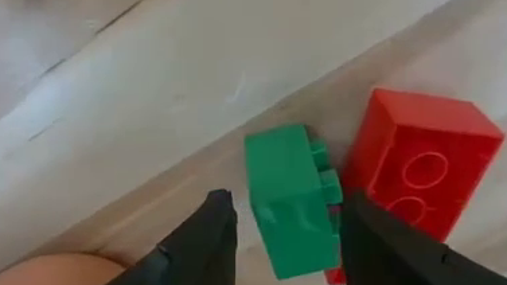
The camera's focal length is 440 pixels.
Query: Find the gripper displacement, left-right and up-down in the camera view, that aligns it with the green block at x=292, y=200. Answer in a sentence.
Result: Relative to where the gripper currently aims, the green block at x=292, y=200 lies 0.1 cm to the right and 0.2 cm up.
Query: How far ahead of the fingertips, along the approach axis, is the red block at x=416, y=176? Answer in a sentence.
Result: In the gripper's forward direction, the gap from the tips to the red block at x=416, y=176 measures 1.4 cm.
Query: On which side, left or right, of the fingers is the red block at x=416, y=176? Answer in a sentence.
Result: To reach the red block at x=416, y=176, the hand has to go right.
Query: I want to know how far the green block at x=292, y=200 is from the camera. Answer in a sentence.
Result: The estimated depth of the green block at x=292, y=200 from the camera is 11.0 cm.
